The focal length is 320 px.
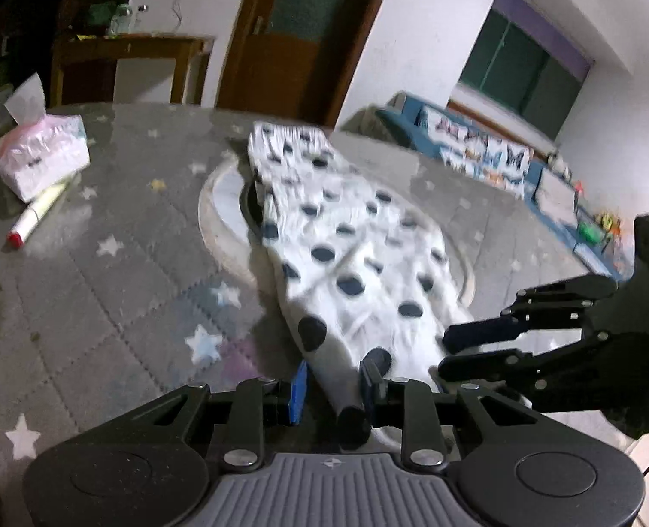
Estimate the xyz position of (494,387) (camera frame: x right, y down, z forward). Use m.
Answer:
(0.099, 0.071, 0.157)

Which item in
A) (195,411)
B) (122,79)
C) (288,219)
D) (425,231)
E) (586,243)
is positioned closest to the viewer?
(195,411)

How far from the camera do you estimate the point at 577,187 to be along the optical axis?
2570 mm

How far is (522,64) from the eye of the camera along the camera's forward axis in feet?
7.982

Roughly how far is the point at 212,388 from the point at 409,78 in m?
2.452

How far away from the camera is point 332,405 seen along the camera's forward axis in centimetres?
16.6

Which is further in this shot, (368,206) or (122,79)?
(122,79)

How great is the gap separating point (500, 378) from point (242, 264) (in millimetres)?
193

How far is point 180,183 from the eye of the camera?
30.2 centimetres

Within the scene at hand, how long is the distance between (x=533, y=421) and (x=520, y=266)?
1.383ft

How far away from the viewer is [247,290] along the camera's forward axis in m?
0.220

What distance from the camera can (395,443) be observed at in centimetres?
14.3

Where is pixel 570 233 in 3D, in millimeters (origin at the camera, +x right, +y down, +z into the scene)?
(2180, -324, 2227)

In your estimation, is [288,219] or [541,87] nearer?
[288,219]

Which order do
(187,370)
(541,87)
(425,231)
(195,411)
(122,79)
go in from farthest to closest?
(541,87), (122,79), (425,231), (187,370), (195,411)

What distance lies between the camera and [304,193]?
32.7 centimetres

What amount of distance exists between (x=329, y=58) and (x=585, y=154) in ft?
9.644

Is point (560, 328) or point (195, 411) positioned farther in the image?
point (560, 328)

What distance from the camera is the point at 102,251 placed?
0.201 m

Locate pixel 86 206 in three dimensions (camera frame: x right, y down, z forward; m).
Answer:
(-0.220, -0.058, 0.233)

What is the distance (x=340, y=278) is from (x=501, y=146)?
2.602 metres

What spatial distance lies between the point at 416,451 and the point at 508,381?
12.3 centimetres

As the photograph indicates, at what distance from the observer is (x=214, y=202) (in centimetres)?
29.4
